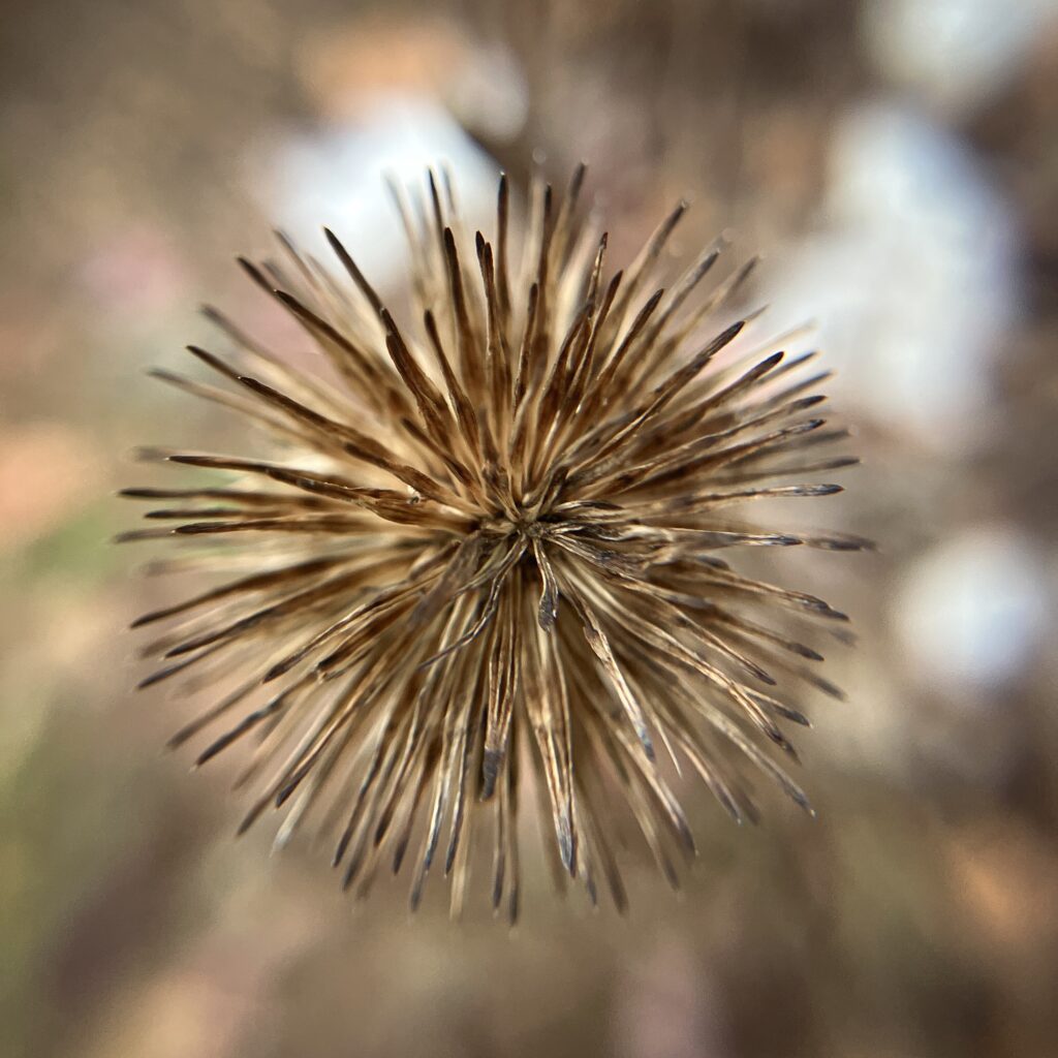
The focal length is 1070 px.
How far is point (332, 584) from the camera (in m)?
0.044
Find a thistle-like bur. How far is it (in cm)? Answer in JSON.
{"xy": [500, 549], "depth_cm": 4.2}
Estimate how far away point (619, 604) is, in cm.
4.2
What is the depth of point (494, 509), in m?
0.042
